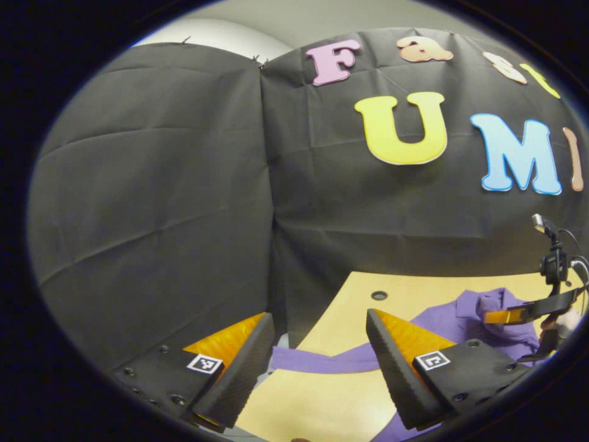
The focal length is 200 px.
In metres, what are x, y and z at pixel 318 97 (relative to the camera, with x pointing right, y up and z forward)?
(0.093, 0.688, 0.776)

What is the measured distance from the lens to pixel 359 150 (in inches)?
29.05

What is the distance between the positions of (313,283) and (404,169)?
0.778m

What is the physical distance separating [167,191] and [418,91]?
108.9 cm

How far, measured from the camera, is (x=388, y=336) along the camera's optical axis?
0.289 feet

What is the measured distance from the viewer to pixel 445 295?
495 millimetres

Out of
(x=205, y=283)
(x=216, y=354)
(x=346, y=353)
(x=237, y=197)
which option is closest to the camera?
(x=216, y=354)

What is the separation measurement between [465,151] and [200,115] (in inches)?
42.88

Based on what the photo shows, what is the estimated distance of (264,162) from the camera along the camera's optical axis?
1001 millimetres

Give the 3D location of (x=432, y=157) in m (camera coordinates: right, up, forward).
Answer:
(0.503, 0.276, 0.559)

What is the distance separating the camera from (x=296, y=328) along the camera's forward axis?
1141mm

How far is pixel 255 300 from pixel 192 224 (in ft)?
1.764

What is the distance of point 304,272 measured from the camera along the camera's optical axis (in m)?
1.016

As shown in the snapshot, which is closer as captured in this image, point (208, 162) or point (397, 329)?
point (397, 329)

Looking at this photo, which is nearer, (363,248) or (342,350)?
(342,350)

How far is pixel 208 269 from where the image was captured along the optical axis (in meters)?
0.739

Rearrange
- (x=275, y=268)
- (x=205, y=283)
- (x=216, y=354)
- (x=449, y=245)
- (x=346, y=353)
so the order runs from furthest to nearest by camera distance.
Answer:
1. (x=275, y=268)
2. (x=205, y=283)
3. (x=449, y=245)
4. (x=346, y=353)
5. (x=216, y=354)

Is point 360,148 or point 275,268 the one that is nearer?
point 360,148

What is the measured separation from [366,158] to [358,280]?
575 millimetres

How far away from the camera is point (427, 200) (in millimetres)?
606

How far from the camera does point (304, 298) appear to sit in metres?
1.051

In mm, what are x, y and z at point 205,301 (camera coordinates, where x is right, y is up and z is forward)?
(-385, -378, 704)

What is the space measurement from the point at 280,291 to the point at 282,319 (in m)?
0.232
